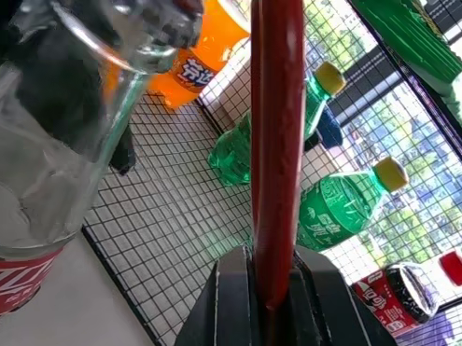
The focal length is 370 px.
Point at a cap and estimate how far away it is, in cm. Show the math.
Location: (329, 79)
Opposite edges: (318, 67), (341, 89)
Size in pixels = sqrt((341 - 318)^2 + (89 - 67)^2) = 32 px
Physical size: about 3.1 cm
Depth = focal length * physical size / size in pixels = 370 * 3.1 / 32 = 35.8 cm
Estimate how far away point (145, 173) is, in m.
0.308
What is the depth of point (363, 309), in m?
0.067
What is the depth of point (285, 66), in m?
0.056
